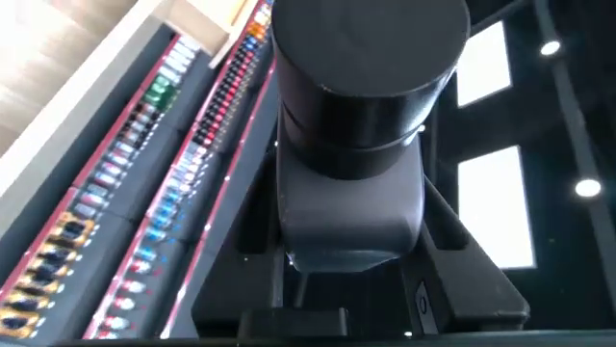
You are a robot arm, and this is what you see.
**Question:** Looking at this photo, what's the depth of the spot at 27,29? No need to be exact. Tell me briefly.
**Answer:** I'd say 59 cm.

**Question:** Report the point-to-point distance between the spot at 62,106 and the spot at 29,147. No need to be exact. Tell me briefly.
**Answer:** Roughly 8 cm.

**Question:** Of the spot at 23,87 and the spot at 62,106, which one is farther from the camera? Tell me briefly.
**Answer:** The spot at 23,87 is further.

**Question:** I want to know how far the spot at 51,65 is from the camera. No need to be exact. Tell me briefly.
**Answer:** Around 61 cm.

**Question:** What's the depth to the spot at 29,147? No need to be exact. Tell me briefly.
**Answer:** Close to 42 cm.

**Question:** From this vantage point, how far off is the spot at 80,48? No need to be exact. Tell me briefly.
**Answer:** About 65 cm from the camera.

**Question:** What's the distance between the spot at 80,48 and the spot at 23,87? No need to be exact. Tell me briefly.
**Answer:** I'd say 14 cm.

